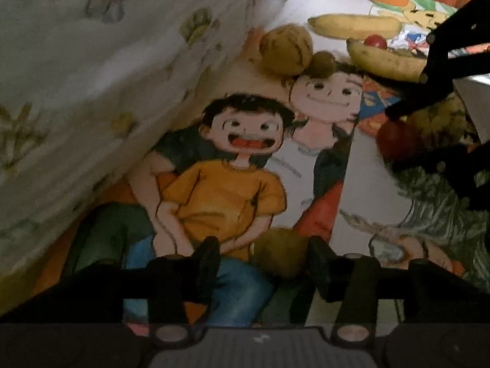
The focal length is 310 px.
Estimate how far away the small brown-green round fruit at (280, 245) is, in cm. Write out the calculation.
True span ≈ 2.6 cm
Endpoints: (277, 276), (282, 227)
Span in the image = √((282 − 277)² + (276 − 227)²) = 49 px
Depth = focal length × true span ÷ span in the image = 310 × 2.6 ÷ 49 = 16.4 cm
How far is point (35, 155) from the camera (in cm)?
10.8
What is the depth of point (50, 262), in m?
0.151
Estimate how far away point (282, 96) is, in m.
0.283
